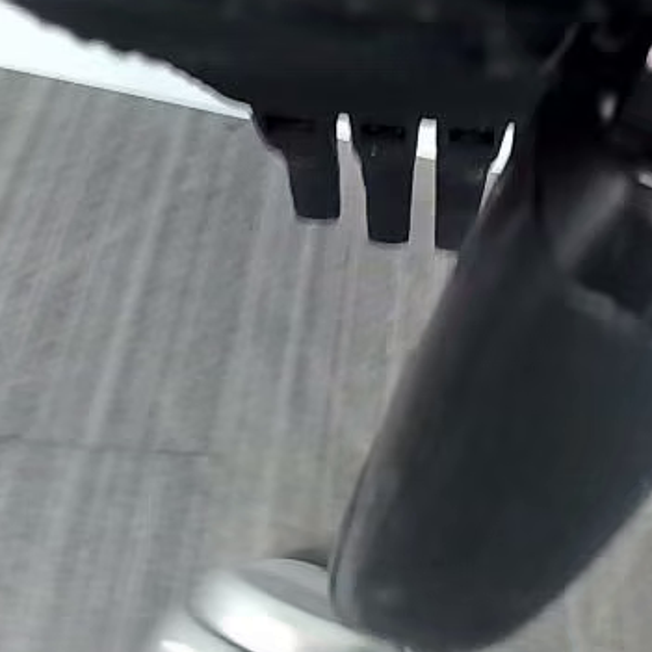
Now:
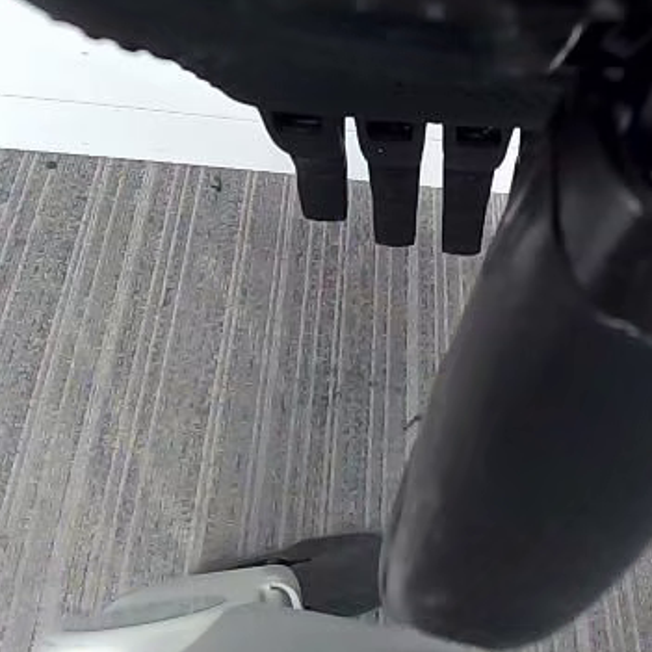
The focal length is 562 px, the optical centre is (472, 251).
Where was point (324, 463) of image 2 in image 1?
hidden
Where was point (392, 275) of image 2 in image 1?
hidden
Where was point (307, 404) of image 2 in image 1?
hidden
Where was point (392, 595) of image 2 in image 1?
on the gripper
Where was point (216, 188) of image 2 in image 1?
hidden
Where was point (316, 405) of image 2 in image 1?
hidden
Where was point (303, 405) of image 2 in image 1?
hidden
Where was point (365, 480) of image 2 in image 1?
hidden
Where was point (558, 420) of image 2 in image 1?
on the gripper
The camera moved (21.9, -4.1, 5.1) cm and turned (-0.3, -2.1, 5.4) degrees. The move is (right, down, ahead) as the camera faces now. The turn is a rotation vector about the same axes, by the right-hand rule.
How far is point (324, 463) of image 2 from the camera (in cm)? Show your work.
Match in image 1: hidden, so can't triangulate
Depth by eye ≈ 60.2 cm
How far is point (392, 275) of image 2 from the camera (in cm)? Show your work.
Match in image 1: hidden, so can't triangulate
Depth by eye ≈ 71.3 cm
